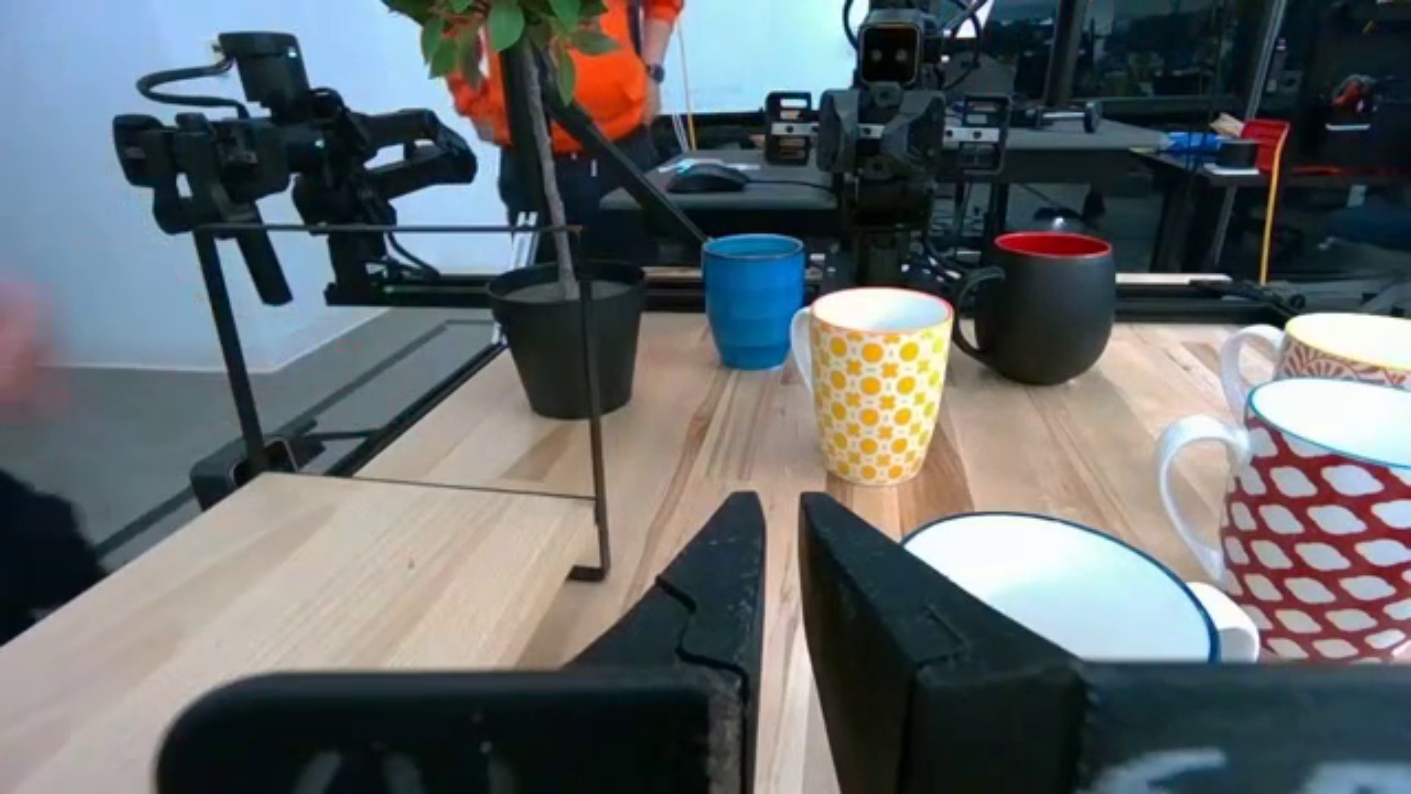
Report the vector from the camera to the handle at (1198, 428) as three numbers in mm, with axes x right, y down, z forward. (208, 13, 310)
